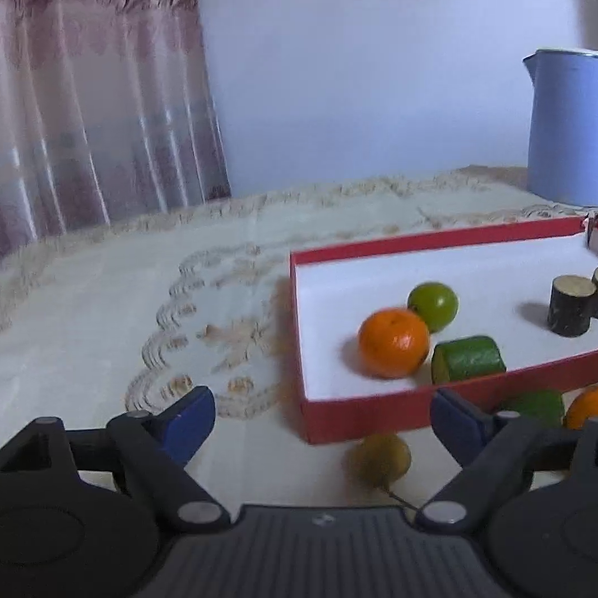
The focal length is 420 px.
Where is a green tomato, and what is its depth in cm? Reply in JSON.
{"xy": [433, 301], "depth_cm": 27.8}
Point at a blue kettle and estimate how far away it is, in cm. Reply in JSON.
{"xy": [576, 157], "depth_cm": 49.3}
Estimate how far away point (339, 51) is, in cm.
108.1
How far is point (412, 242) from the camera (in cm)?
36.6
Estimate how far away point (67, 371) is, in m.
0.290
